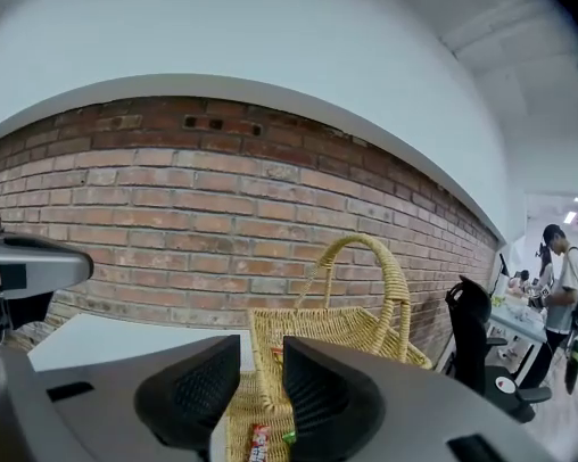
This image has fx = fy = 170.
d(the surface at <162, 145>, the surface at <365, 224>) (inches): 28.3
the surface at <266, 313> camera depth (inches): 9.2
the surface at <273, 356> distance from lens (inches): 6.6
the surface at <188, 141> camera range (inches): 16.6
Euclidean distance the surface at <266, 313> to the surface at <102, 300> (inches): 22.5
